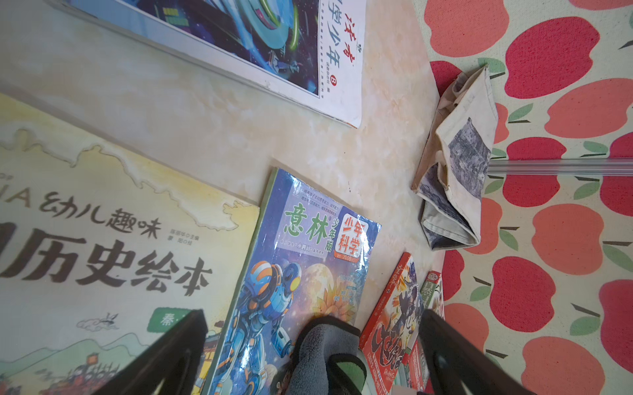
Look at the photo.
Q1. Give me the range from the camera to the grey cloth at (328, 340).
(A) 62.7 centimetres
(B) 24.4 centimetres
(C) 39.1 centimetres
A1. (B)

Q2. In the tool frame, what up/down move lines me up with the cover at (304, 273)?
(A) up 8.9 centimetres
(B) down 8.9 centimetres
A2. (B)

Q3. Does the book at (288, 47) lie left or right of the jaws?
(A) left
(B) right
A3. (A)

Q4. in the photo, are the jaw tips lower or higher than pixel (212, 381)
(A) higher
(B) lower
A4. (A)

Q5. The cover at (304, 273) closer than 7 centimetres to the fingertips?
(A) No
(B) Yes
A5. (A)

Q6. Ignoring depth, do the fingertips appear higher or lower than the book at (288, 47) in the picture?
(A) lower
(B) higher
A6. (A)

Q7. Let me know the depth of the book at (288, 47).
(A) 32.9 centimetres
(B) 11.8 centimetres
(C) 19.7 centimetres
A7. (C)

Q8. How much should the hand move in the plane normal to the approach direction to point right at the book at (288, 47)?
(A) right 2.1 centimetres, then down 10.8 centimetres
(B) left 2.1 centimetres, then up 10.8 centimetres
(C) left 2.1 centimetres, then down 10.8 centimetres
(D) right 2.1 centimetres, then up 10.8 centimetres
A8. (B)

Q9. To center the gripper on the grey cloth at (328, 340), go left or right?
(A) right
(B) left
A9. (A)

